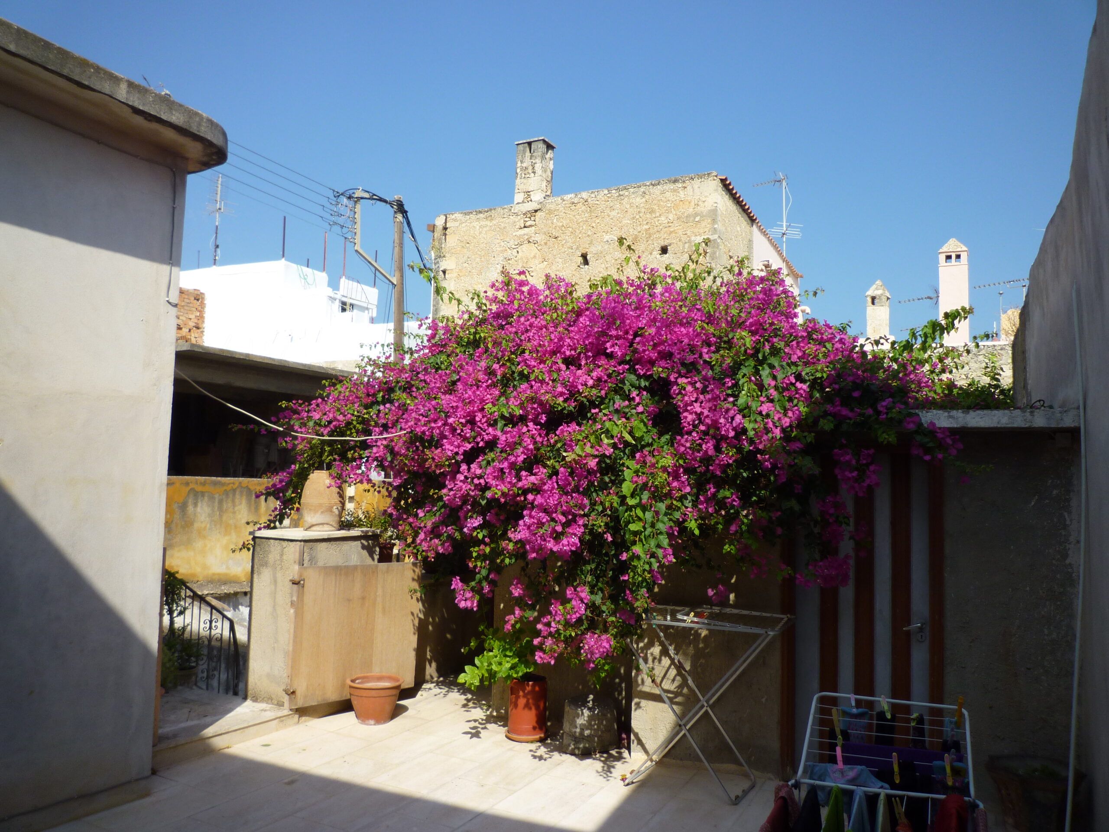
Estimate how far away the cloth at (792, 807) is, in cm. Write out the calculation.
Opposite edges: (777, 783), (796, 819)
Real size ~ 11.9 cm
Size in pixels = sqrt((796 - 777)**2 + (819 - 783)**2) = 41 px
Focal length ~ 800 px
Depth = focal length * real size / size in pixels = 800 * 11.9 / 41 = 232.2 cm
